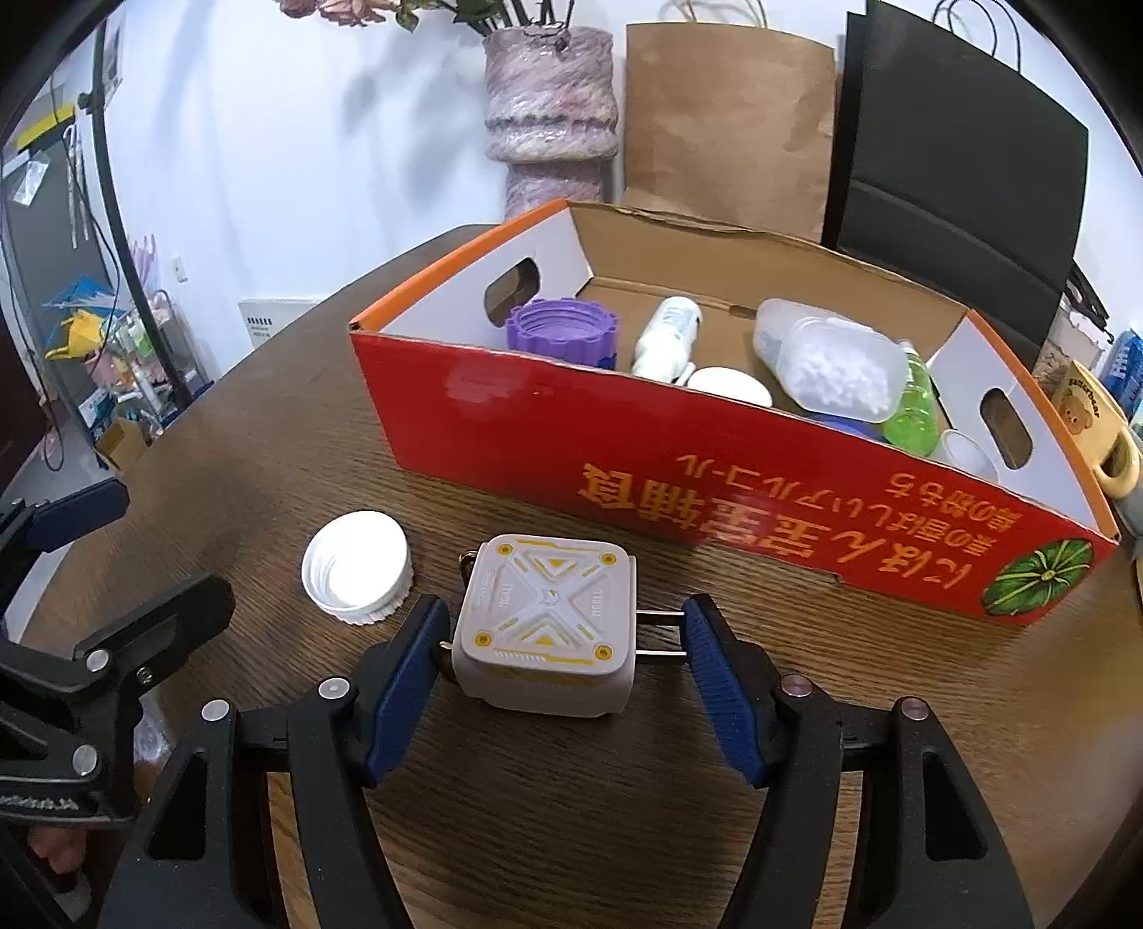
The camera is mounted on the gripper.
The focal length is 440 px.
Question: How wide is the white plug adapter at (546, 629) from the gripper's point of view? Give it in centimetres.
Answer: Around 4.1 cm, I'd say.

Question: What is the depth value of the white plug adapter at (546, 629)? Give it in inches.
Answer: Close to 3.8 in.

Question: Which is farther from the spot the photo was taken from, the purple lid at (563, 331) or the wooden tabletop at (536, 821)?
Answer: The purple lid is the farther one.

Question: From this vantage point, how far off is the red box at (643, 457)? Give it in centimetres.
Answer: Approximately 12.8 cm.

